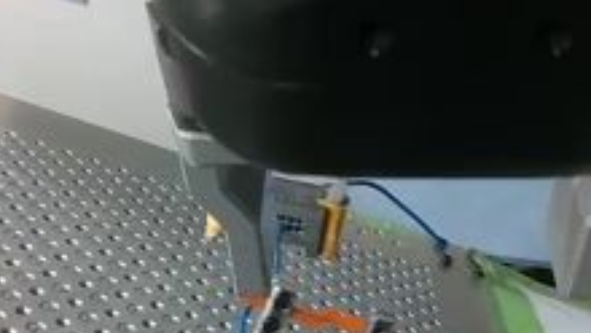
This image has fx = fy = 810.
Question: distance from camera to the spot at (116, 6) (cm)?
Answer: The depth is 109.2 centimeters.

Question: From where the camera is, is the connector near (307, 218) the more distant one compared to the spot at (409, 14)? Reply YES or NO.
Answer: YES

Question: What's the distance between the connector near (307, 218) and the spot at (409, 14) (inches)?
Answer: They're about 11.7 inches apart.

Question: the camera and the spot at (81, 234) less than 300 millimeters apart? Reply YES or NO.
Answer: NO

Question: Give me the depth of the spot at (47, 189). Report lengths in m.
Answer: It's 0.547 meters away.

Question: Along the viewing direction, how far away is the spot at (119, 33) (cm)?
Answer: Roughly 110.2 centimeters.

